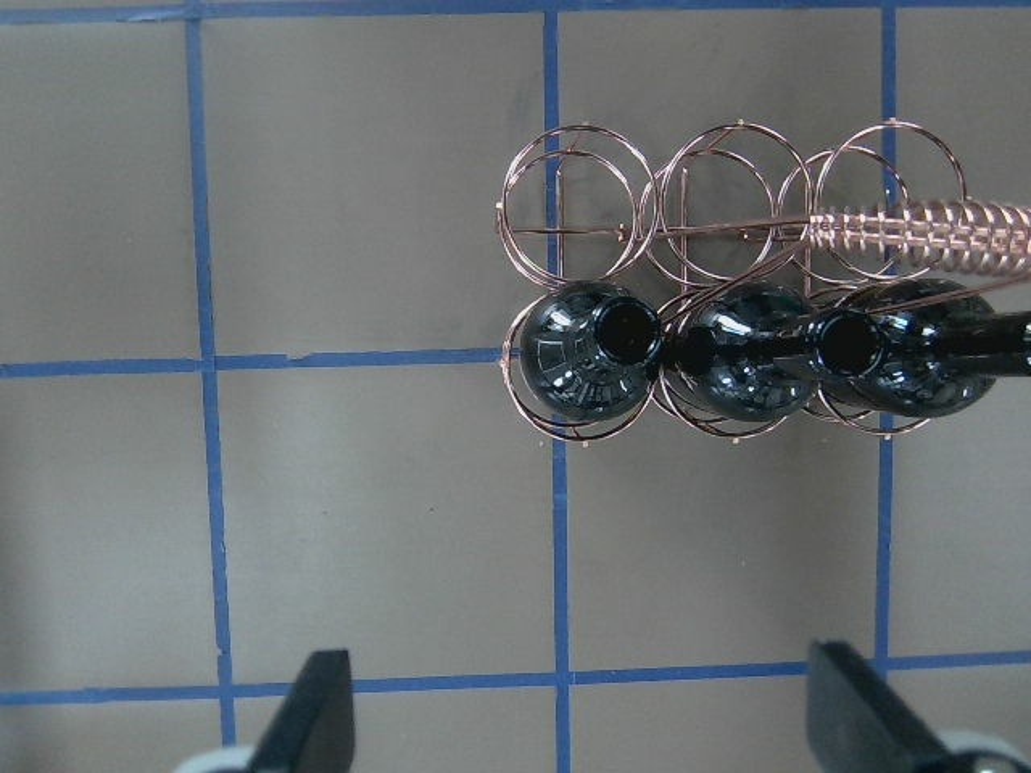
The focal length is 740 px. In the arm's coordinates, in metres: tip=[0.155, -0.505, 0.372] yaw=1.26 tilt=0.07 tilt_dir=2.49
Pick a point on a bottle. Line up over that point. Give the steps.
Bottle: pixel (592, 338)
Going straight down, the gripper lands at: (526, 453)
Gap right in the image: about 0.019 m
Gap up in the image: about 0.073 m
Image right, in the arm's axes = (cos(yaw), sin(yaw)) = (cos(1.26), sin(1.26)) = (0.306, 0.952)
Image up, in the arm's axes = (-sin(yaw), cos(yaw)) = (-0.952, 0.306)
Move = gap right * image right + gap up * image up = 0.019 * (0.306, 0.952) + 0.073 * (-0.952, 0.306) = (-0.064, 0.040) m
Target = tip + move = (0.155, -0.505) + (-0.064, 0.040) = (0.091, -0.465) m
Distance to move = sqrt((-0.064)^2 + 0.040^2) = 0.075 m
Lined up already (within 0.02 m)? 0.075 >= 0.02, so no
